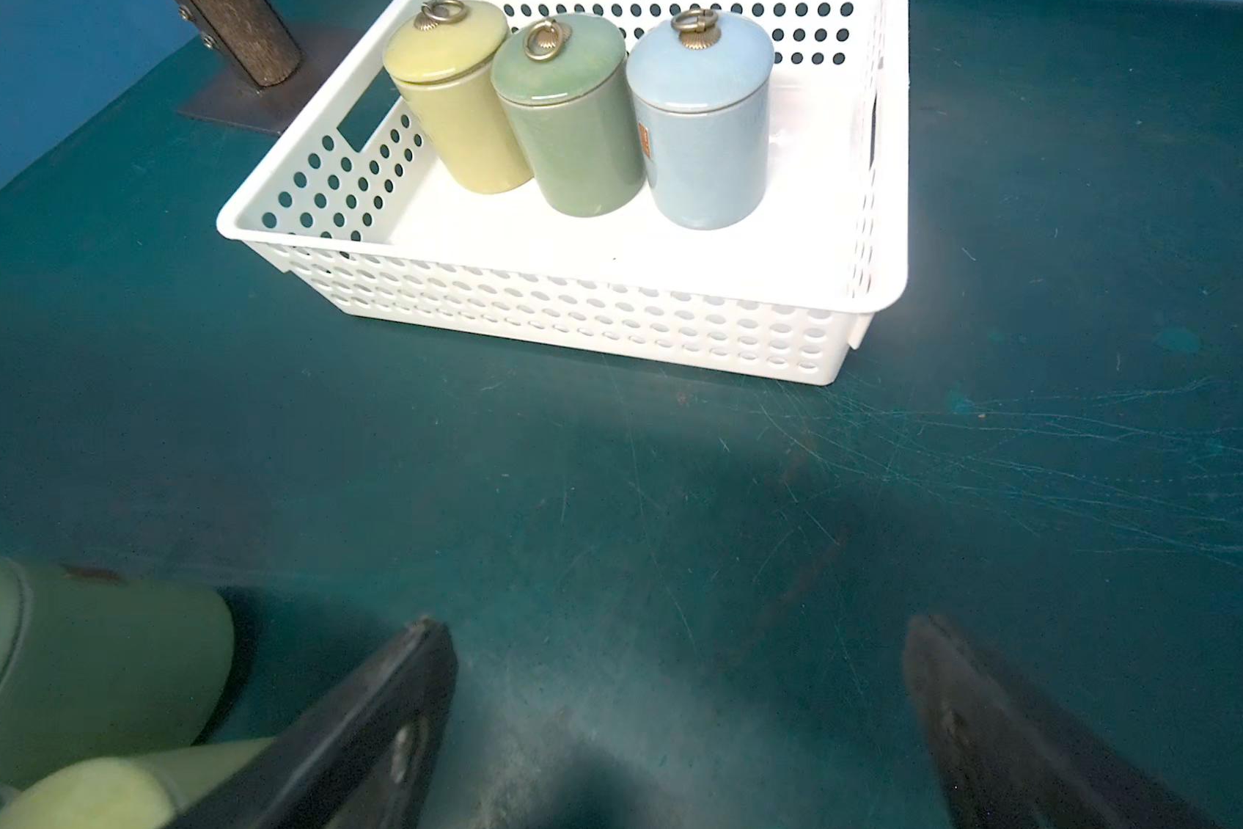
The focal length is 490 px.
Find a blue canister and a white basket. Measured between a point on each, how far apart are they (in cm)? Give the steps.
Blue canister: pixel (702, 62), depth ~ 26.1 cm
White basket: pixel (755, 298), depth ~ 21.2 cm
Offset across the image ~ 12.5 cm
Depth offset = 26.1 - 21.2 = 4.9 cm
Straight-line distance = sqrt(offset across the image**2 + depth offset**2) = sqrt(12.5**2 + 4.9**2) = 13.4 cm
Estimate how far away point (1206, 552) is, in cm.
21.8
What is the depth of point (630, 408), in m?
0.28
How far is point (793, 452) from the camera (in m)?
0.26
